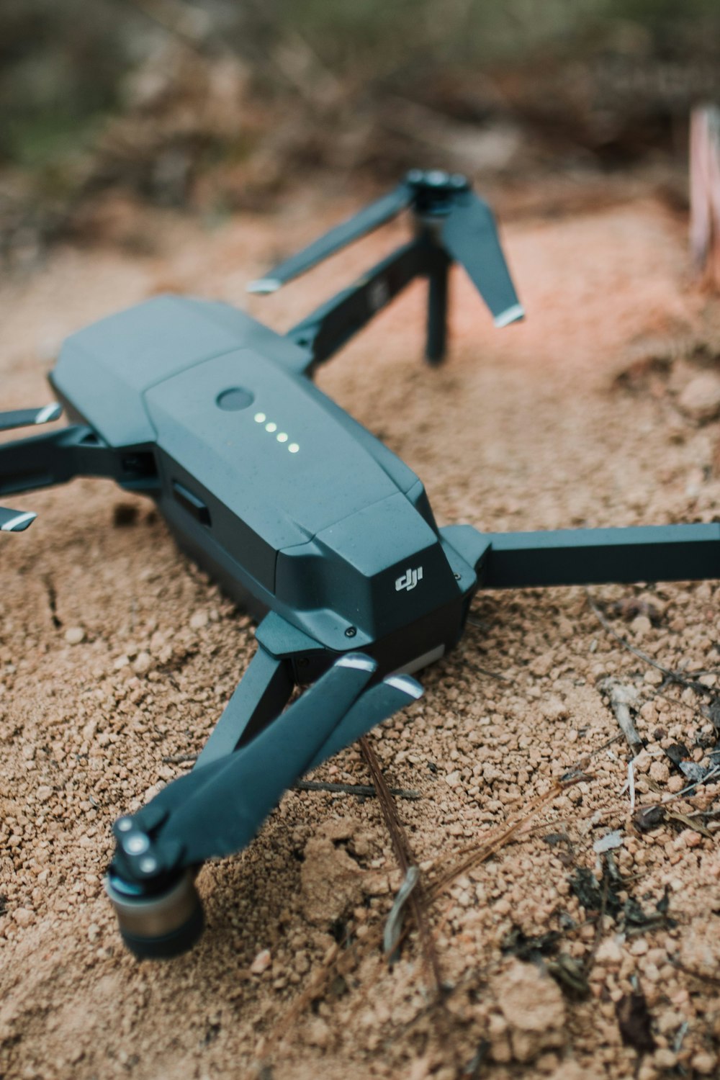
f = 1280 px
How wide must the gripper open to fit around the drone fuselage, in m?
0.072 m
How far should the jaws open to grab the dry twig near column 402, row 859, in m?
0.004 m
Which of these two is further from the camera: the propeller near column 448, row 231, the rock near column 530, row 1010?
the propeller
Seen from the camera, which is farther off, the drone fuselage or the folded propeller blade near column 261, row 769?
the drone fuselage
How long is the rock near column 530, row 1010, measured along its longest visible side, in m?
0.026 m
